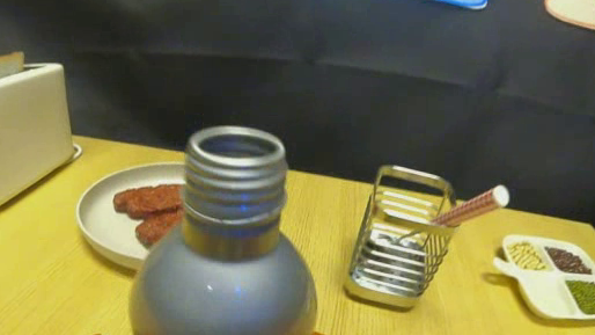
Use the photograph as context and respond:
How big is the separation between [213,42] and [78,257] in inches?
17.99

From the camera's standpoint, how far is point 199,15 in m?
0.582

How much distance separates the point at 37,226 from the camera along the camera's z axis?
33.9 cm

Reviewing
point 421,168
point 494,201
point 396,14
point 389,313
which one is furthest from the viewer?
point 421,168

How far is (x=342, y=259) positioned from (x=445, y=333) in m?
0.130

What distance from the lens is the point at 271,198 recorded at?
89 millimetres

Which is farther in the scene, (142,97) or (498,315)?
(142,97)

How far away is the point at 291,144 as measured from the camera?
0.640 meters

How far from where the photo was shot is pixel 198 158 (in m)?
0.084

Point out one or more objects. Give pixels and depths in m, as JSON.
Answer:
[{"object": "bottle", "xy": [223, 307], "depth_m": 0.088}]

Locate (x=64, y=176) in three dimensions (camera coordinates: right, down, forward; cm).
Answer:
(-32.5, 1.1, 46.1)

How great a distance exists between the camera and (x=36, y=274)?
26.8cm

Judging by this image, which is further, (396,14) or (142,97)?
(142,97)

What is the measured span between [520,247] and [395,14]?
0.416m

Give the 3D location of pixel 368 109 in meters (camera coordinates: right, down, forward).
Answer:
(0.117, -0.106, 0.600)

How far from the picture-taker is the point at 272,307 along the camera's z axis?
0.304 feet

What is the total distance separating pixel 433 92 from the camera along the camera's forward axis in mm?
573

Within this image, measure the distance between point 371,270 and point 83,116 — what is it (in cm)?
66.0
